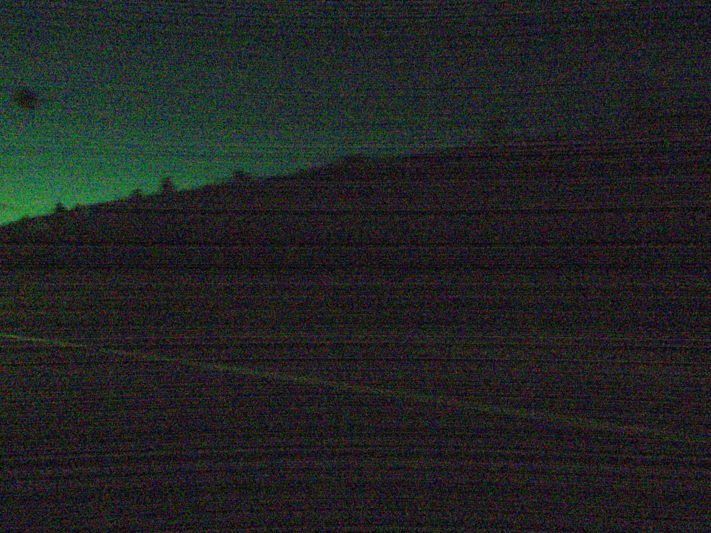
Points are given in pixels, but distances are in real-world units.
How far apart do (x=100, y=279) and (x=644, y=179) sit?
28505 millimetres

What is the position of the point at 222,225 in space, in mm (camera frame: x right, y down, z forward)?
(-8752, -2587, 28755)

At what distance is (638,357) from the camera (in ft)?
25.4

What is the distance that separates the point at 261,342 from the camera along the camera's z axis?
395 inches

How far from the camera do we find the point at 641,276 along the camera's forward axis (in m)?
12.2

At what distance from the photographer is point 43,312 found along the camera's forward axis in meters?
19.3

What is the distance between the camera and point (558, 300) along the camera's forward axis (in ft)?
39.4

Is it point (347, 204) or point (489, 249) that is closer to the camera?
point (489, 249)

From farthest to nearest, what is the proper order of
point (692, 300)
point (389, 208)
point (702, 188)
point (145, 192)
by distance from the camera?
point (145, 192) → point (389, 208) → point (702, 188) → point (692, 300)

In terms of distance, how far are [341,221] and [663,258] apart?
45.5ft

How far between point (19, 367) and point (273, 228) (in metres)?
18.0

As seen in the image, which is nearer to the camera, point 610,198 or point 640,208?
point 640,208

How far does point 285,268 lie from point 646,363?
15.0 meters

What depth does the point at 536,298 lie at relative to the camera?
12.3 metres

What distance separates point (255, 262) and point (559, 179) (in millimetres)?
14969

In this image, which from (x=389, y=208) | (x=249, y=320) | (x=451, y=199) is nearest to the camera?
(x=249, y=320)

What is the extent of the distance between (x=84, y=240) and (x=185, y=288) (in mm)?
15651

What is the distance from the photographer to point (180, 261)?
2488 centimetres

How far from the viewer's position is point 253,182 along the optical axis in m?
49.2

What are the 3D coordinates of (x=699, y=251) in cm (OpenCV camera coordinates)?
(959, -41, 1216)

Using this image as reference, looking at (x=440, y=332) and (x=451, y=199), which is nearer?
(x=440, y=332)

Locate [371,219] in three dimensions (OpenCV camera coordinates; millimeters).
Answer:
(793, -2209, 21250)

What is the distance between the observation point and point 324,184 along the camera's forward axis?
38658mm
